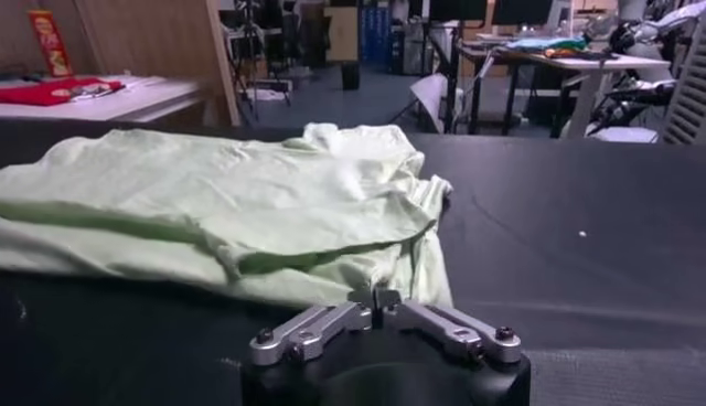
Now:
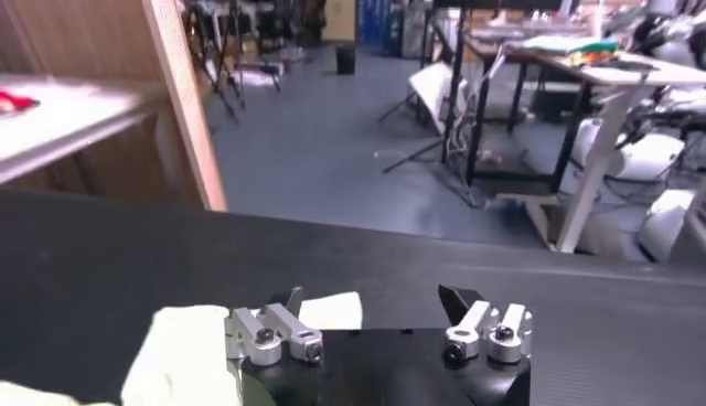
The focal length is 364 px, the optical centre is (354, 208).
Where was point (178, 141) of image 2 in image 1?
[220, 124]
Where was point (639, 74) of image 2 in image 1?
[600, 61]
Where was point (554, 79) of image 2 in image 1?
[545, 88]
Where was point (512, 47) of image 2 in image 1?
[500, 51]
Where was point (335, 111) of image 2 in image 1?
[343, 120]
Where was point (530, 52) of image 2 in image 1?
[513, 52]
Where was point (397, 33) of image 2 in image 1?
[398, 52]
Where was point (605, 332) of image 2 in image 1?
[527, 159]
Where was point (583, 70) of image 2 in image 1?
[555, 59]
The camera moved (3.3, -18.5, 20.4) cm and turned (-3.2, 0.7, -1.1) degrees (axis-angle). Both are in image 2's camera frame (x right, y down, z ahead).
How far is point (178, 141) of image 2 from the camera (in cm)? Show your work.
Match in image 1: (220, 124)
Lens distortion: small
Without the rotation = (220, 124) rotated by (3.2, -0.7, 1.1) degrees = (215, 99)
Shift in y = 99 - 141 = -42 px
Pixels from centre = 99 - 208 = -109 px
Depth = (focal length * move down - pixels from centre * move ahead) / shift = (364 * (-18.5) - (-109) * 20.4) / (-42) = (-6734 - (-2223.6)) / (-42) = -4510.4 / (-42) = 107.4 cm
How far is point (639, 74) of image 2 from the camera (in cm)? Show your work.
Match in image 1: (600, 61)
Lens distortion: small
Without the rotation = (600, 61) rotated by (3.2, -0.7, 1.1) degrees = (602, 43)
Shift in x = 602 - 639 = -37 px
Pixels from centre = 602 - 354 = 248 px
Depth = (focal length * move right - pixels from centre * move ahead) / shift = (364 * 3.3 - 248 * 20.4) / (-37) = (1201.2 - 5059.2) / (-37) = -3858 / (-37) = 104.3 cm
